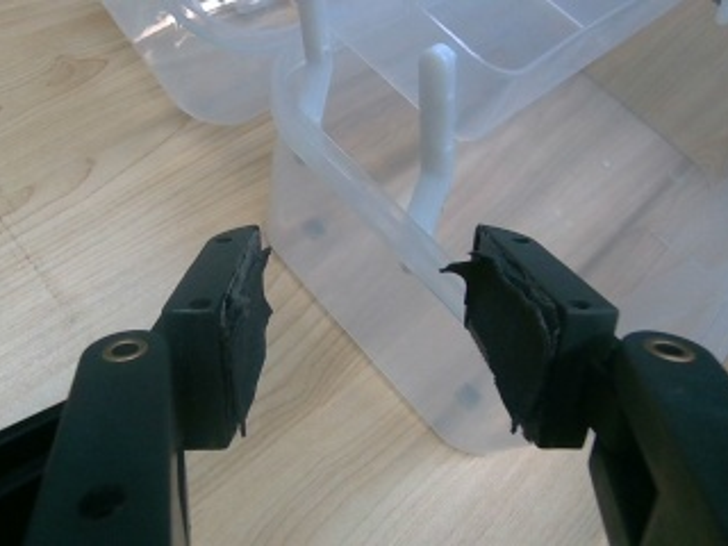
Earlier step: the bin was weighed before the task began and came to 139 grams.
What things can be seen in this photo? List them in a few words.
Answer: Clear plastic containers, white pegs, black gripper, wooden surface
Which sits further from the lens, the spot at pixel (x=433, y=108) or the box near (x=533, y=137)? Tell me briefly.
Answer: The farther one is the box near (x=533, y=137).
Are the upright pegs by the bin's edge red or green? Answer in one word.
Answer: White
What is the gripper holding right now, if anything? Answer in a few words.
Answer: Nothing, its jaws are open
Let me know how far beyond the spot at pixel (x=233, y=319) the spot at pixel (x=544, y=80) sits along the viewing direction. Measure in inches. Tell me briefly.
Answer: Looks like 3.0in.
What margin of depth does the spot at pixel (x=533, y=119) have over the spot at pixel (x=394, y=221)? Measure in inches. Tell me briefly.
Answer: It's 7.7in farther away.
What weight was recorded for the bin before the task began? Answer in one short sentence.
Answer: The bin weighed 139 grams.
